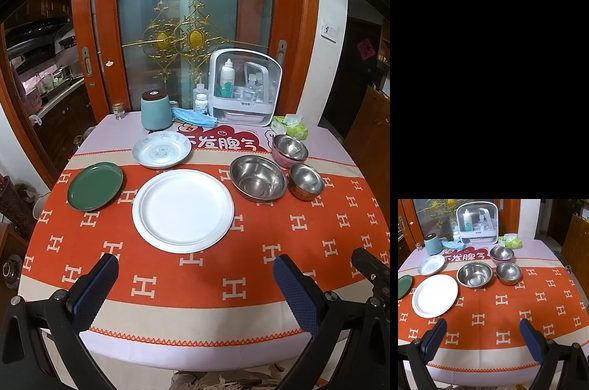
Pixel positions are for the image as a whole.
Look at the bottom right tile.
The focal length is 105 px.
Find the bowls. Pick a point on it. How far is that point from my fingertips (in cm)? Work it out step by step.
Where the fingertips would meet: pixel (484, 319), depth ≈ 12.9 cm
Bowls: pixel (474, 274), depth ≈ 48.3 cm
Forward = object depth - fingertip depth = 48.3 - 12.9 = 35.4 cm
Right of the fingertips ≈ -4.1 cm
Down from the fingertips ≈ -11.2 cm
Total distance = √(forward² + right² + down²) = √(35.4² + (-4.1)² + (-11.2)²) = 37.4 cm
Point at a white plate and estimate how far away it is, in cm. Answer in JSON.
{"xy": [435, 295], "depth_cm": 42.7}
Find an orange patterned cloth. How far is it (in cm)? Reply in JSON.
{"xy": [517, 303], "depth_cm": 38.9}
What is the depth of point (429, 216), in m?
0.59
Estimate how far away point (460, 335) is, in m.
0.33
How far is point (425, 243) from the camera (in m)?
0.56
